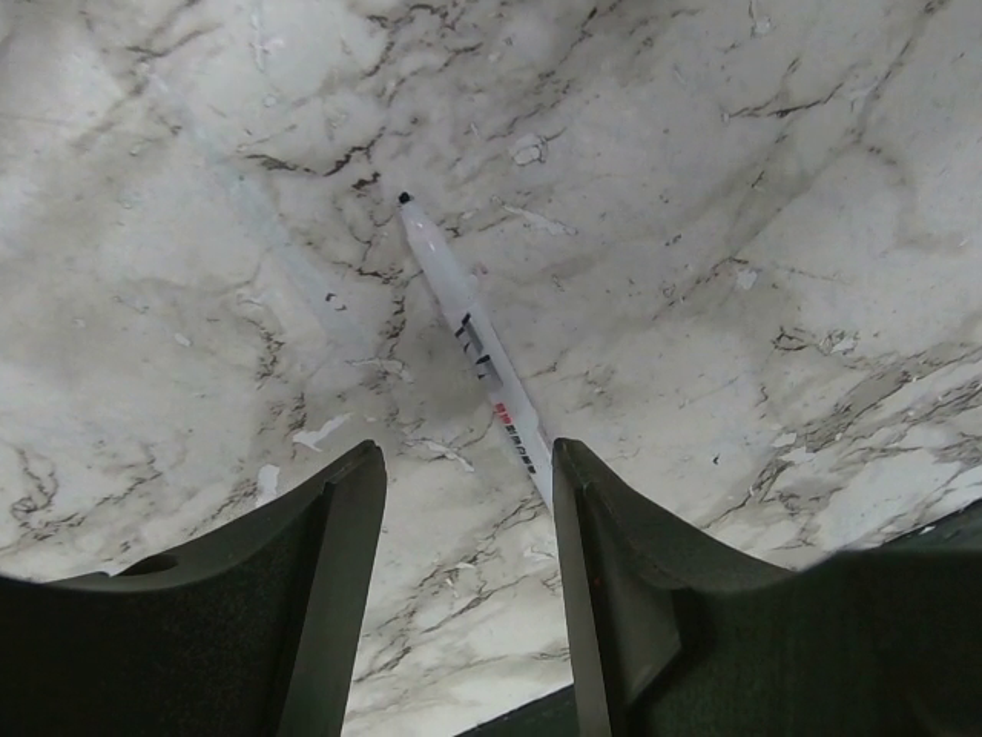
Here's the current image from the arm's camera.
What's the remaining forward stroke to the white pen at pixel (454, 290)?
~3.7 cm
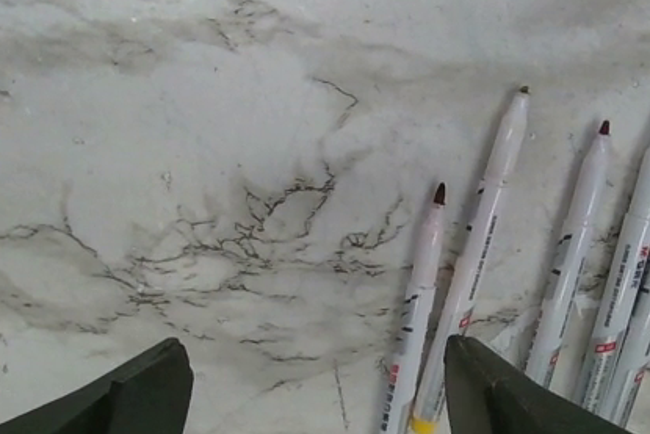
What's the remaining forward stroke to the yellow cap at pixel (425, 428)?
~2.2 cm
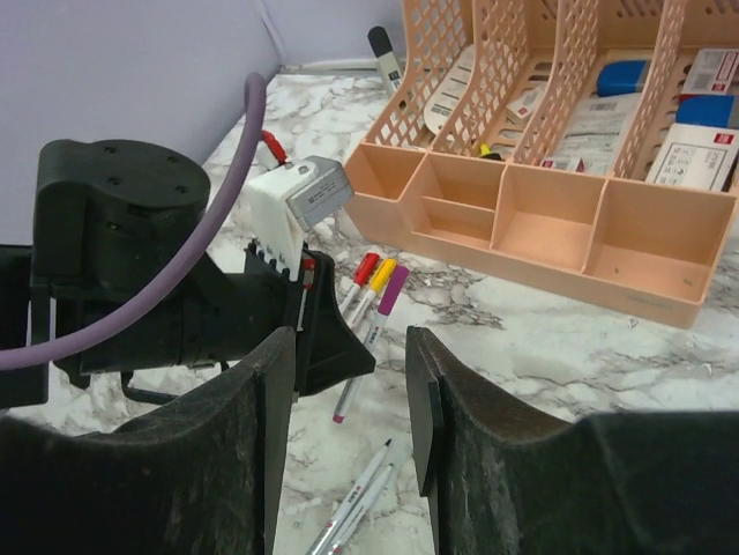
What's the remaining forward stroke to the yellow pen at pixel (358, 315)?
~18.4 cm
